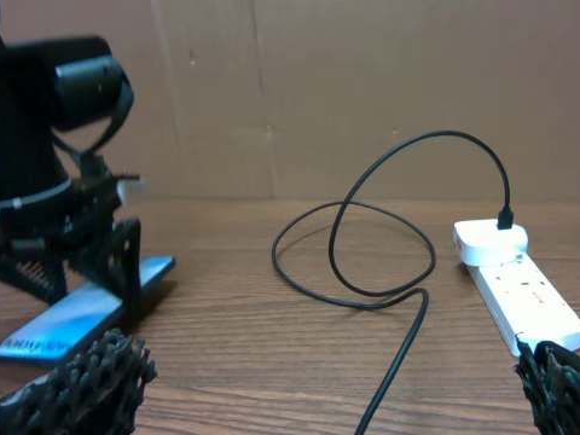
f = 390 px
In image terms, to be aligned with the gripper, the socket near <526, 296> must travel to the left.
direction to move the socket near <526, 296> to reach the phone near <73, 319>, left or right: left
